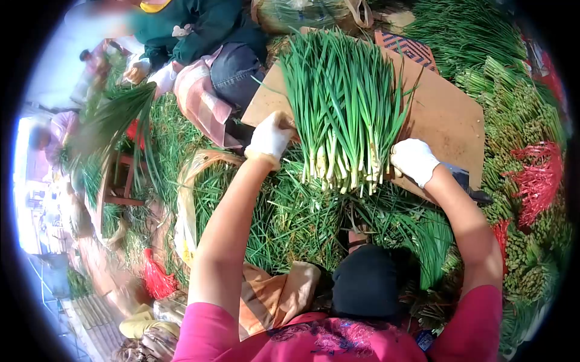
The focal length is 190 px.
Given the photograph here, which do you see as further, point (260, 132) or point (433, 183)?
point (260, 132)

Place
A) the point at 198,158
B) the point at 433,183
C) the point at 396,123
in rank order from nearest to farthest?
the point at 433,183 → the point at 396,123 → the point at 198,158

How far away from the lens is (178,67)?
1.317ft

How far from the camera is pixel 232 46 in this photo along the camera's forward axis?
0.422m

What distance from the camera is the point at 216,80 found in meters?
0.406

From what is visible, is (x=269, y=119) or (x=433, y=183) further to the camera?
(x=269, y=119)

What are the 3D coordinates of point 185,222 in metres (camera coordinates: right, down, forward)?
(-0.494, 0.181, 0.704)

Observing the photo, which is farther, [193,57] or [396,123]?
[193,57]

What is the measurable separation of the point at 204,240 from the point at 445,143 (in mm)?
571

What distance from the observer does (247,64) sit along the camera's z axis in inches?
17.84

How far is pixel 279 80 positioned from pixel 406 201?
22.75 inches

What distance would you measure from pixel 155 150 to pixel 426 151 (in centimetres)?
124.0

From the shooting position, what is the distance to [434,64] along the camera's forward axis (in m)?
0.486

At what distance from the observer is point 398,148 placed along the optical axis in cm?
32.5

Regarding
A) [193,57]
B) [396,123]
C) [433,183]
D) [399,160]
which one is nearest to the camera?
[433,183]

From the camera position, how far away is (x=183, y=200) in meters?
0.681

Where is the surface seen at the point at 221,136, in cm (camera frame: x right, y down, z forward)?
(-24.7, -14.7, 56.0)

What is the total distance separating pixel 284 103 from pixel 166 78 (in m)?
0.389

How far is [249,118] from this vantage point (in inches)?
17.22

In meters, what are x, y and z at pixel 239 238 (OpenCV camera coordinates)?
(-0.093, 0.092, 0.282)

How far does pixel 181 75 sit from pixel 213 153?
370 millimetres

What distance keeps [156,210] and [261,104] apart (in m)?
1.033

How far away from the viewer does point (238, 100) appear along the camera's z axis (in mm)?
442
